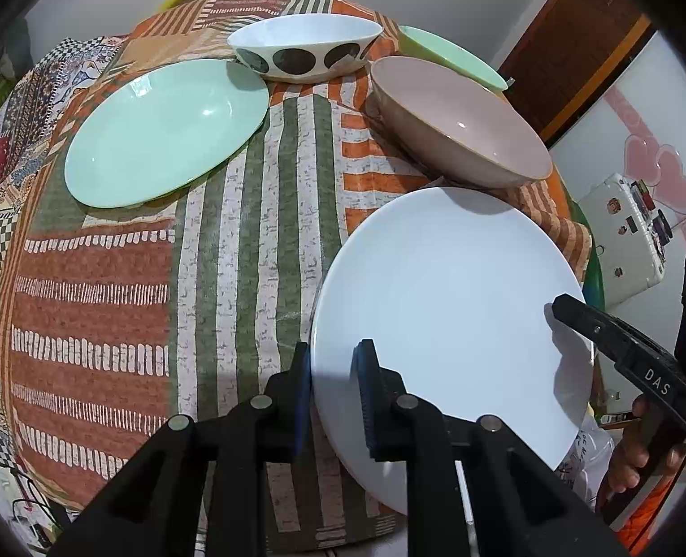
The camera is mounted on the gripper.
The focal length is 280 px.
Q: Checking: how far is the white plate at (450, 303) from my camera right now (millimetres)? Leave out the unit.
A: 146
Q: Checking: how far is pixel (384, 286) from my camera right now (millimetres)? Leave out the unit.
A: 135
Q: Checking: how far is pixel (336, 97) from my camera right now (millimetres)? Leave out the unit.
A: 181
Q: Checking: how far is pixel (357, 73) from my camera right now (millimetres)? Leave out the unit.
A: 200
